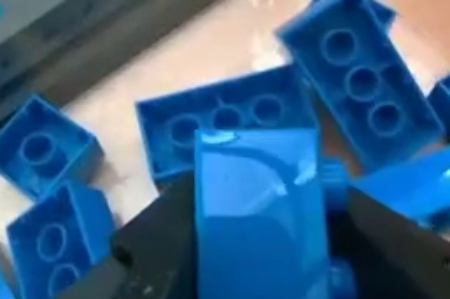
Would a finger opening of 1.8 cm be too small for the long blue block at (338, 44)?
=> Yes
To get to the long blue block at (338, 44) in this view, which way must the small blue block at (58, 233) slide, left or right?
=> Right
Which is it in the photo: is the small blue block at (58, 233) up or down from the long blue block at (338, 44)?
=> Down
